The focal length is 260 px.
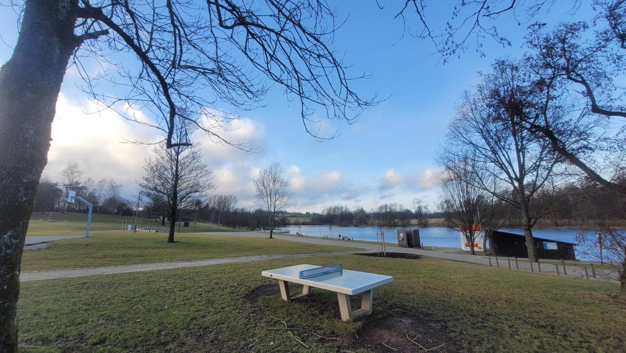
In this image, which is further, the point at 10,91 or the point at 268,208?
the point at 268,208

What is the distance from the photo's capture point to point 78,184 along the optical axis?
5205cm

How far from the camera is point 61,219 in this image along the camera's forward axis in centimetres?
4755

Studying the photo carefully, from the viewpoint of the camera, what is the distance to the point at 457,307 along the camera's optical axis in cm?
462

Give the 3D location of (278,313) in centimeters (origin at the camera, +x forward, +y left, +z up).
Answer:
(416, 54, -216)

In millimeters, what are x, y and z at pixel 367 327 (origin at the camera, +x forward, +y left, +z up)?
(3663, -758, -2092)

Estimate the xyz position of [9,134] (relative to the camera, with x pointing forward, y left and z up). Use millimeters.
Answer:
(2073, 2402, 328)

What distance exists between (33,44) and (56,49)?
0.15 metres

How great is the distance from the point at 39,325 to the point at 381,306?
4.88 metres

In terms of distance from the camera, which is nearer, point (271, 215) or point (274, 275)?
point (274, 275)

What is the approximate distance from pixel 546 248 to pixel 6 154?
2785 cm

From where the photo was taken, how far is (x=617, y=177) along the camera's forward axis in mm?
6685

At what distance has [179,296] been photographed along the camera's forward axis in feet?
16.3

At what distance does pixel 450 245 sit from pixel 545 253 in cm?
1224

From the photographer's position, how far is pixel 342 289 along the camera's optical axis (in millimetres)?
3679

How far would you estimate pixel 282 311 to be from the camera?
14.0 feet

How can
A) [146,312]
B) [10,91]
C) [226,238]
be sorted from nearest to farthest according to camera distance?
[10,91], [146,312], [226,238]

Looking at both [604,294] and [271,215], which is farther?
[271,215]

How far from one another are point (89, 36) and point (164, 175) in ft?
56.5

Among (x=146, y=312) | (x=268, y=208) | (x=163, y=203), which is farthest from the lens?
(x=268, y=208)

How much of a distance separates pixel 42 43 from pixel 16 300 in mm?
2153

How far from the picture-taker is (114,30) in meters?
3.06

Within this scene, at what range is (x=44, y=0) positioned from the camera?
2.30 metres
